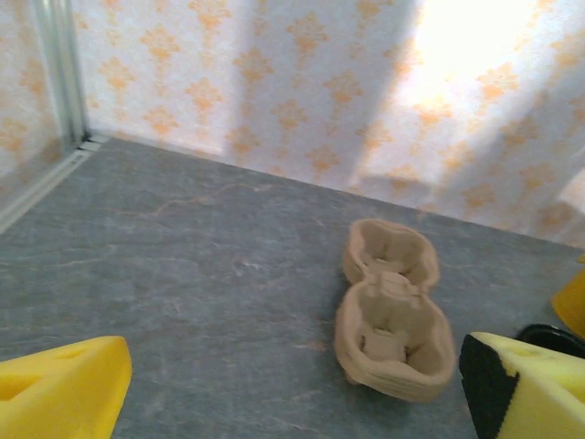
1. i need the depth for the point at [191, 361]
343 mm
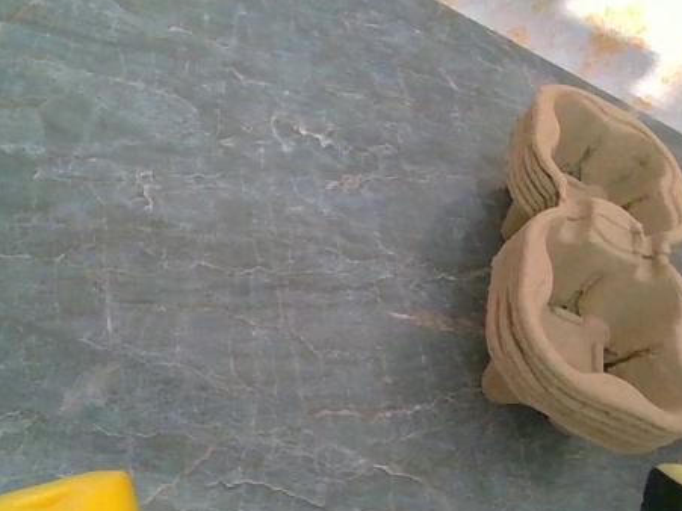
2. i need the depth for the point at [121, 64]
329 mm
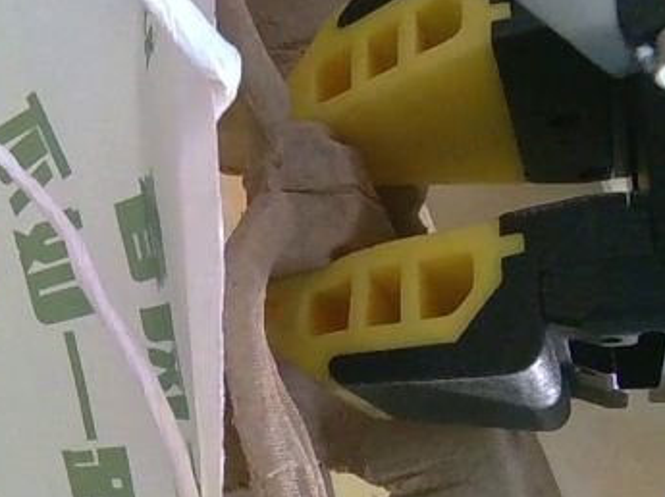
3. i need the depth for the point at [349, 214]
147 mm
